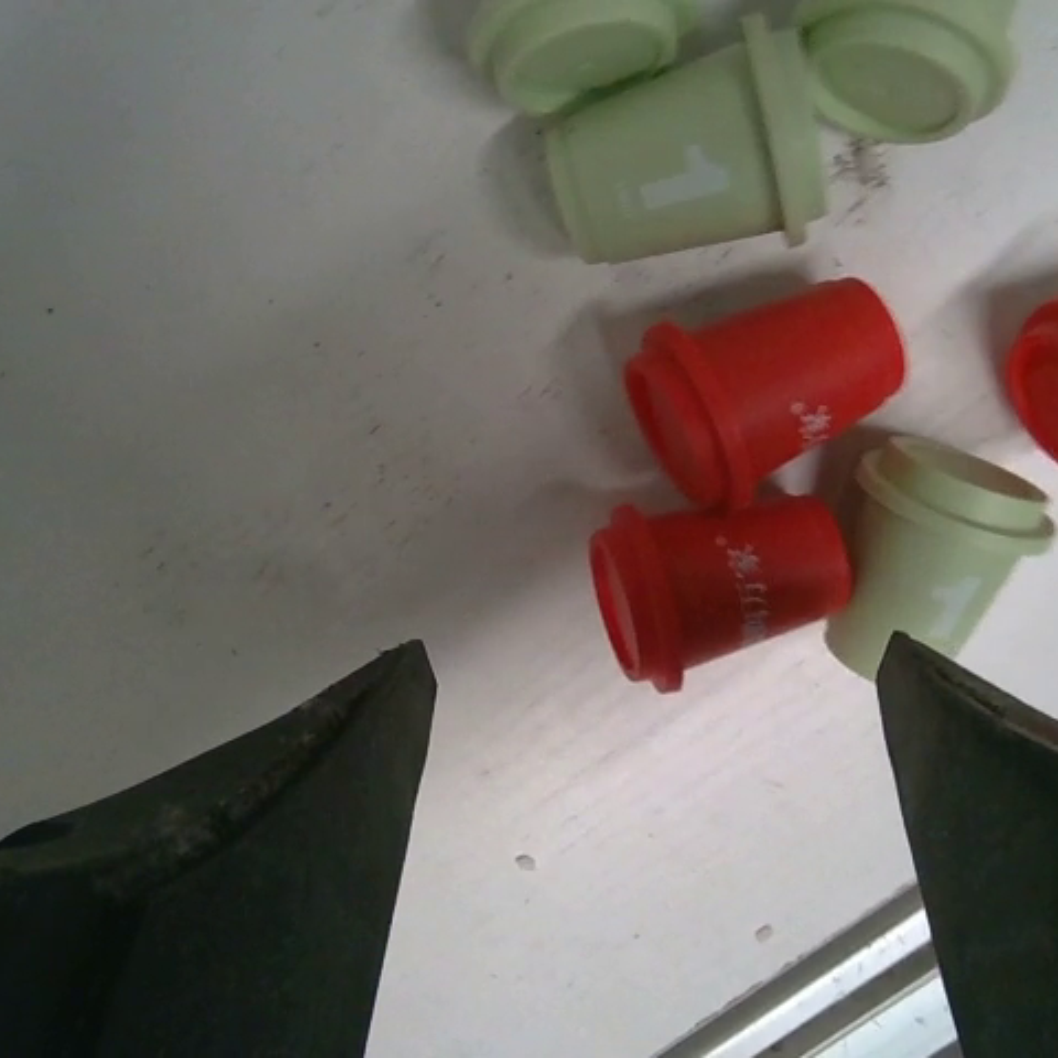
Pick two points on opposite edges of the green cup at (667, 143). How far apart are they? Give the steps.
Real size ≈ 4.2 cm
Edges: (550, 158), (815, 125)
Size in the image = √((815 − 550)² + (158 − 125)²) = 267 px
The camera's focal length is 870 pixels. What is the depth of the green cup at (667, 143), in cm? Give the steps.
Distance = focal length × real size / size in the image = 870 × 4.2 / 267 = 13.7 cm
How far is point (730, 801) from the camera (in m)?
0.200
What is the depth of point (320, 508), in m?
0.180
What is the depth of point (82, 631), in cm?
18.7
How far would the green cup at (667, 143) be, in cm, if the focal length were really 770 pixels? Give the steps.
Distance = focal length × real size / size in the image = 770 × 4.2 / 267 = 12.1 cm
